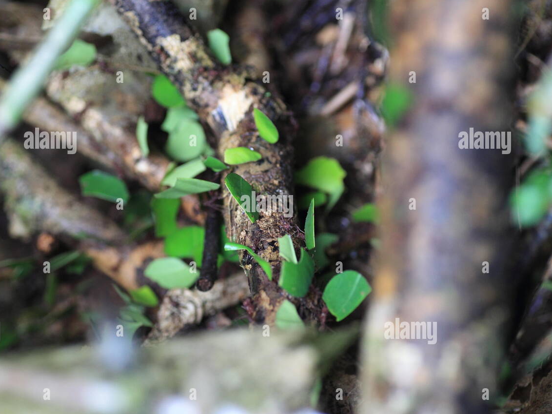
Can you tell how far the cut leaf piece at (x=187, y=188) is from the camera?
16.8 centimetres
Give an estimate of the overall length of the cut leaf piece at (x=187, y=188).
1.8 centimetres
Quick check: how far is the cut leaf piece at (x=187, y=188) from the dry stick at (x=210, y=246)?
1.9 centimetres
